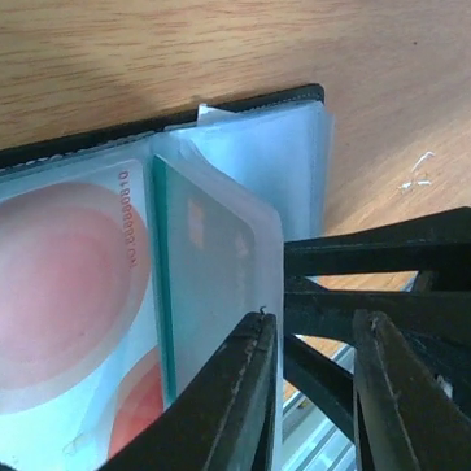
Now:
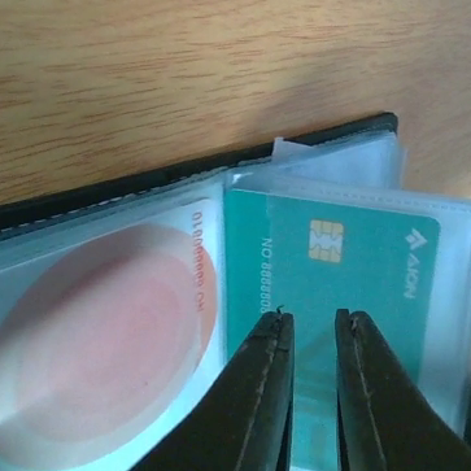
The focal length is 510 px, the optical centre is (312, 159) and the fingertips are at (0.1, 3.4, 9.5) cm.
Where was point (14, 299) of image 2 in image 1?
out of view
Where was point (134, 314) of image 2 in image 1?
[65, 267]
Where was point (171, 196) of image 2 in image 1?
[98, 157]
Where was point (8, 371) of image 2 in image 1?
out of view
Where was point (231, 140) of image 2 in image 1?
[160, 106]
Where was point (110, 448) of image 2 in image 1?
[50, 396]
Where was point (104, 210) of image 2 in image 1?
[30, 169]
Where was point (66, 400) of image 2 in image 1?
[2, 347]
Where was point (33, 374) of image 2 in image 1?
out of view
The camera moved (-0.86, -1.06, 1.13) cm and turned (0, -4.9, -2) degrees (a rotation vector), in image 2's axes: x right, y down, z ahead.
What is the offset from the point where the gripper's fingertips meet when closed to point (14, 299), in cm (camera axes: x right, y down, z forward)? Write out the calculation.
Match in image 1: out of view, so can't triangulate
Estimated depth ≈ 8.9 cm
Right of the camera = (x - centre x) · depth / focal length = (14 - 312) · 8.9 / 510 = -5.2 cm
Down from the camera = (y - centre y) · depth / focal length = (299 - 159) · 8.9 / 510 = 2.4 cm
From the fingertips = (right, down, depth) - fingertips = (-5.2, 2.4, 8.9) - (0.1, 3.4, 9.5) = (-5.3, -1.0, -0.6) cm
If I closed now, would that point be between the fingertips? no
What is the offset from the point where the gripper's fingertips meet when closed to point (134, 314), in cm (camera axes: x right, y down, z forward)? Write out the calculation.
Match in image 1: (65, 267)
Lens distortion: small
Corrected for the turn = (65, 267) rotated by (0, 4.9, 2) degrees = (113, 255)
Parallax in y = 255 - 314 = -59 px
Pixels from centre = 255 - 159 = 96 px
Depth = (focal length · move down - pixels from centre · move ahead) / parallax = (510 · (-1.06) - 96 · 1.13) / (-59) = (-540.6 - 108.48) / (-59) = -649.08 / (-59) = 11.0 cm
Right of the camera = (x - centre x) · depth / focal length = (134 - 312) · 11.0 / 510 = -3.8 cm
Down from the camera = (y - centre y) · depth / focal length = (314 - 159) · 11.0 / 510 = 3.3 cm
From the fingertips = (right, down, depth) - fingertips = (-3.8, 3.3, 11.0) - (0.1, 3.4, 9.5) = (-3.9, -0.1, 1.5) cm
If I closed now, would that point be between the fingertips? maybe
